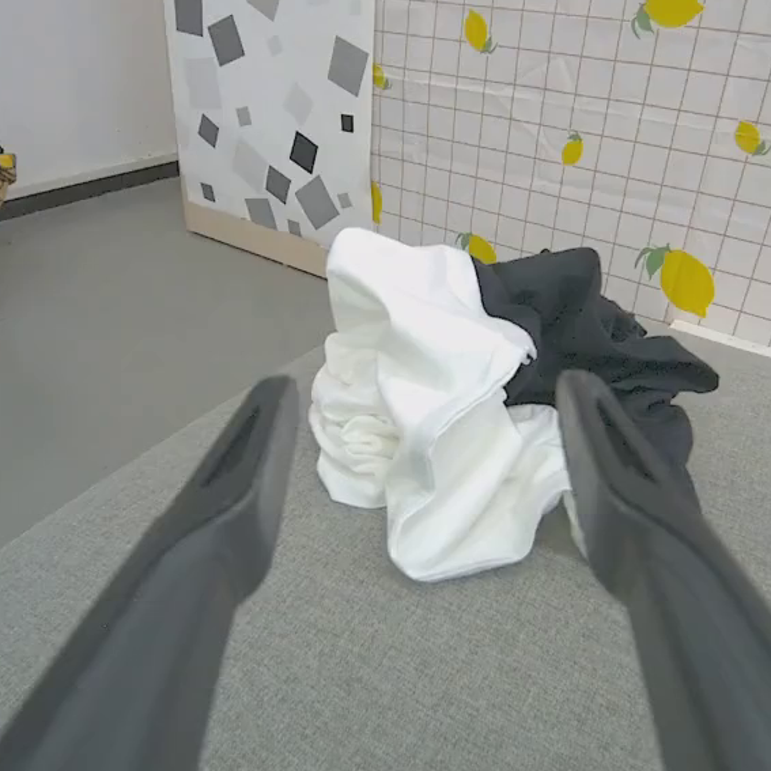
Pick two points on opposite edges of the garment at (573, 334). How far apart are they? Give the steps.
Actual size ≈ 12.9 cm
Edges: (481, 300), (715, 388)
Size in pixels = √((715 − 481)² + (388 − 300)²) = 250 px
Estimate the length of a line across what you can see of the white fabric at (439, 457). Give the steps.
Actual size ≈ 16.3 cm
Edges: (400, 243), (461, 575)
Size in pixels = √((461 − 400)² + (575 − 243)²) = 338 px
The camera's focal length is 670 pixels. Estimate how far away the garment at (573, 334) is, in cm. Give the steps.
Distance = focal length × actual size / size in pixels = 670 × 12.9 / 250 = 34.6 cm
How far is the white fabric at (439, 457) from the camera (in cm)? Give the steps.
Distance = focal length × actual size / size in pixels = 670 × 16.3 / 338 = 32.3 cm
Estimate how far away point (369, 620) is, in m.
0.273
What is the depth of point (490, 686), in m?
0.248
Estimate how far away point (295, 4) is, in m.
1.191
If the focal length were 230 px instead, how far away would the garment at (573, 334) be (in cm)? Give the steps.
Distance = focal length × actual size / size in pixels = 230 × 12.9 / 250 = 11.9 cm
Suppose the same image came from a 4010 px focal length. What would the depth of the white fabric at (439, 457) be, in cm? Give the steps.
Distance = focal length × actual size / size in pixels = 4010 × 16.3 / 338 = 193.4 cm
